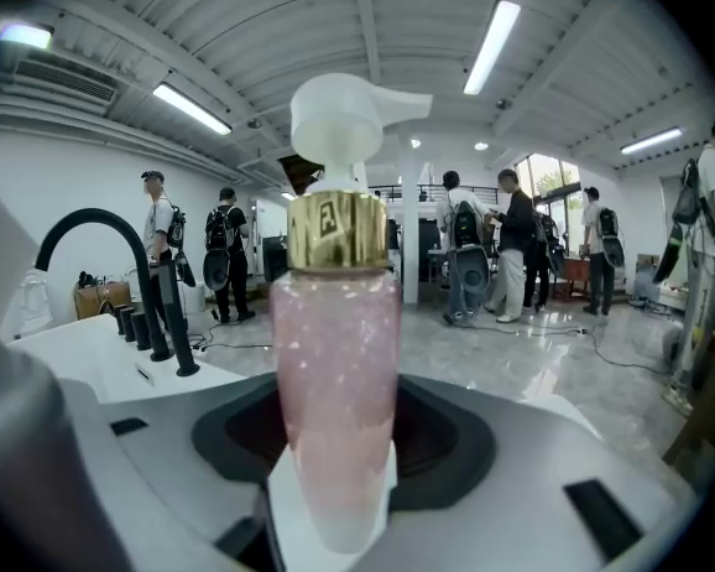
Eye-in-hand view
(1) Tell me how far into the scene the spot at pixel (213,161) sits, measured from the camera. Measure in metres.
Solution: 2.28
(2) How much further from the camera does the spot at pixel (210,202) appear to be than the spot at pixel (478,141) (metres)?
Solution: 0.51
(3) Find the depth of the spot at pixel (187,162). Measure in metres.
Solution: 2.02
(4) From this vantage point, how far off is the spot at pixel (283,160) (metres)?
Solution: 3.05
